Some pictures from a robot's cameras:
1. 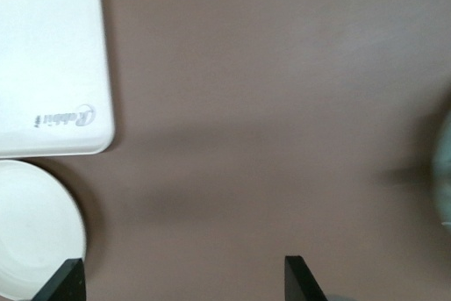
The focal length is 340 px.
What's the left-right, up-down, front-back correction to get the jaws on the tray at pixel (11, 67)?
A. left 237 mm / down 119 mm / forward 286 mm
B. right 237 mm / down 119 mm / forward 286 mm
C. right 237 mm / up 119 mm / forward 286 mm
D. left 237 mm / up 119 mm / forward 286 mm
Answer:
D
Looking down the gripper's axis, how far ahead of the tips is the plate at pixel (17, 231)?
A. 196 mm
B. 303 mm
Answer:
B
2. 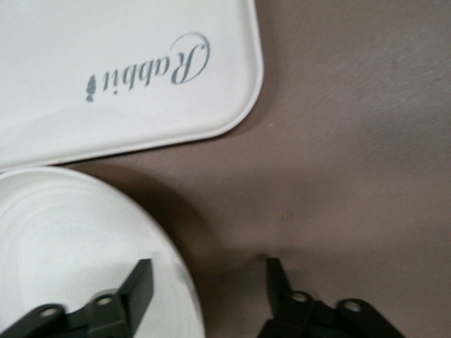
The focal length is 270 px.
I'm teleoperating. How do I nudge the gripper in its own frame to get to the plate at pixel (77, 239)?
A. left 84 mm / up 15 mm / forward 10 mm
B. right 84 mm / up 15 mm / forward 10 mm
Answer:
A
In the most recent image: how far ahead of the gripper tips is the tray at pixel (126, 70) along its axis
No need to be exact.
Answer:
15 mm.
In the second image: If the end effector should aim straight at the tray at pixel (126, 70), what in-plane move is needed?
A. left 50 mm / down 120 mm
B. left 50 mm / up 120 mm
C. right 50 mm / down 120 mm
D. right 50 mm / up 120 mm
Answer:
B
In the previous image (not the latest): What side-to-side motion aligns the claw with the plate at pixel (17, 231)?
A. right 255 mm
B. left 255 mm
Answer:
B
